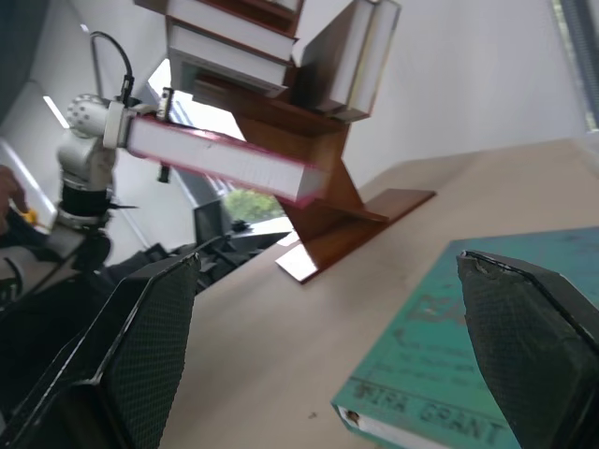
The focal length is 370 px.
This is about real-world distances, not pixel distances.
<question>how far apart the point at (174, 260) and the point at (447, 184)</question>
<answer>625 millimeters</answer>
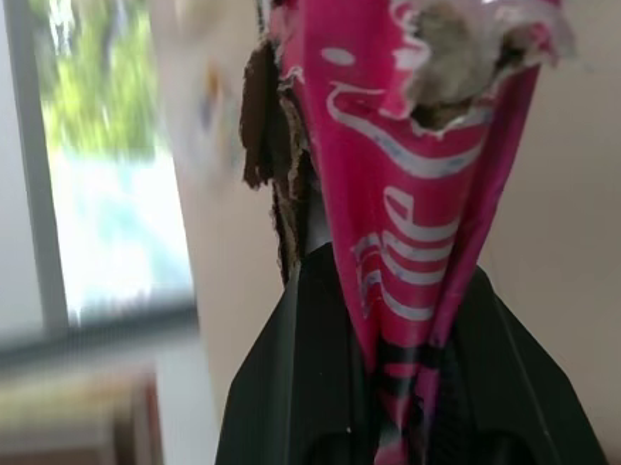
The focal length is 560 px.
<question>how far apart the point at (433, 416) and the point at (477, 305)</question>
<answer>15 millimeters</answer>
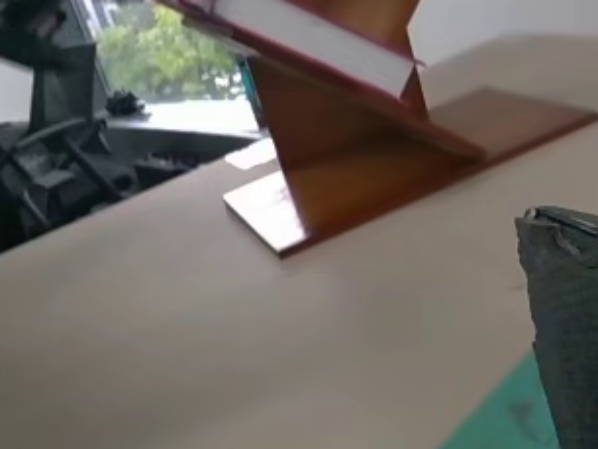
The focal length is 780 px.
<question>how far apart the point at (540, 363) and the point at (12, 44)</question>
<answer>538 millimeters</answer>
